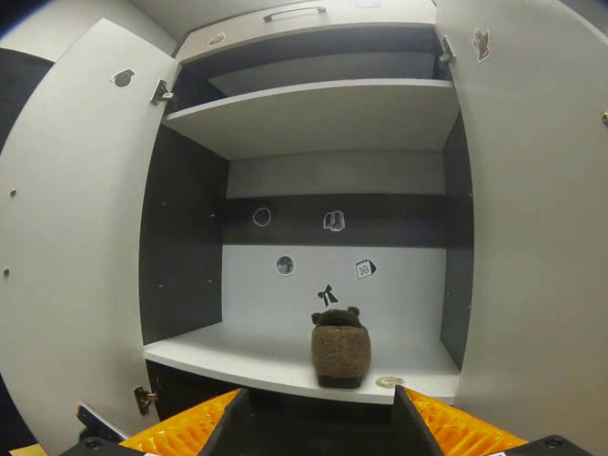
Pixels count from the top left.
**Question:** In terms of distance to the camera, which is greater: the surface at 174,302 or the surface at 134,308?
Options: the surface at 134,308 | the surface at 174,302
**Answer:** the surface at 174,302

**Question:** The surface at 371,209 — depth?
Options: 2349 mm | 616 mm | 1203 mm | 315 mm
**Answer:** 616 mm

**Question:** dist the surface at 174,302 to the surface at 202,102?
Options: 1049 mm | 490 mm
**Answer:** 490 mm

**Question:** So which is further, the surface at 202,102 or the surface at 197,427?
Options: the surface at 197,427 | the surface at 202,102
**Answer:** the surface at 202,102

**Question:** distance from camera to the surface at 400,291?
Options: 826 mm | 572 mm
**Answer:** 572 mm

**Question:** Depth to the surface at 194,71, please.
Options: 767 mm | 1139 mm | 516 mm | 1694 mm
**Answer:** 516 mm

